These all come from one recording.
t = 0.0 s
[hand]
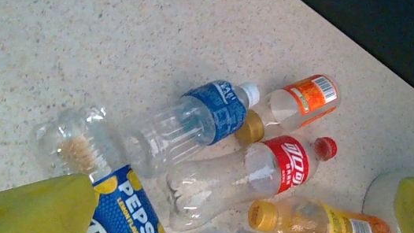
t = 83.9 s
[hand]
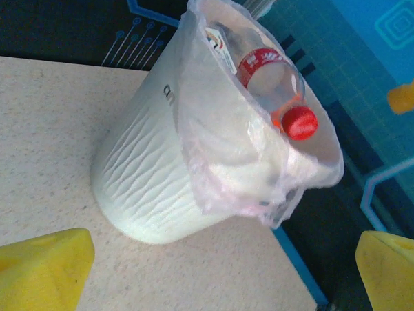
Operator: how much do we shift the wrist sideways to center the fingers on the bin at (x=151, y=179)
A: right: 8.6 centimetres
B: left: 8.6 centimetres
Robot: B
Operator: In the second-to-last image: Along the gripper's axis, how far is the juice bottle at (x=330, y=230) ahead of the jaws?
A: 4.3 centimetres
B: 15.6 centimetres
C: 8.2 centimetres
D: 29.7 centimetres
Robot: B
